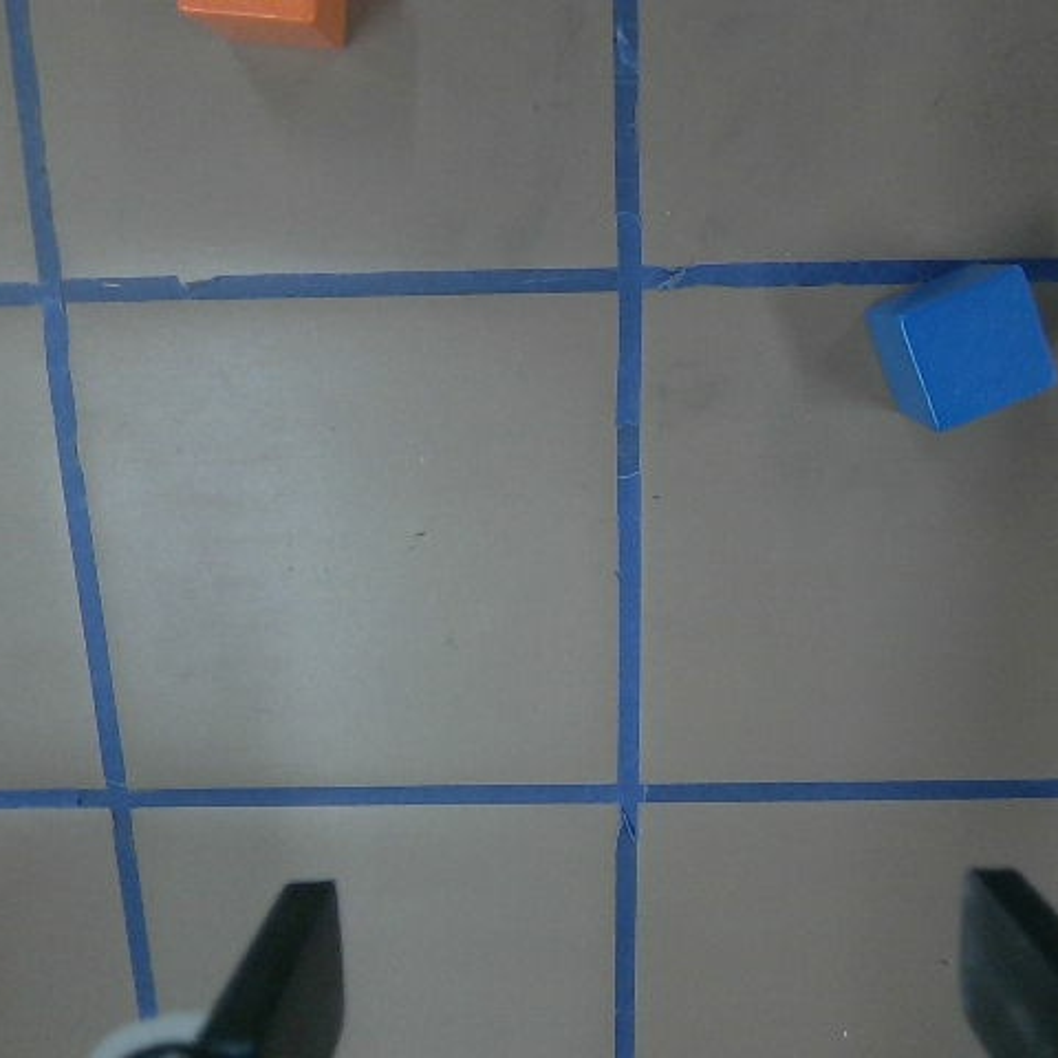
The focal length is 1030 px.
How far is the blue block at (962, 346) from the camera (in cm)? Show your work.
Actual size ≈ 5.9 cm
Edges: (887, 372), (1039, 320)
Size in the image = √((1039 - 887)² + (372 - 320)²) = 161 px
Depth = focal length × actual size / size in the image = 1030 × 5.9 / 161 = 37.7 cm
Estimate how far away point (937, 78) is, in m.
0.409
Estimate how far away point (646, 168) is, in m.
0.419
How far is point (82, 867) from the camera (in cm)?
50.4
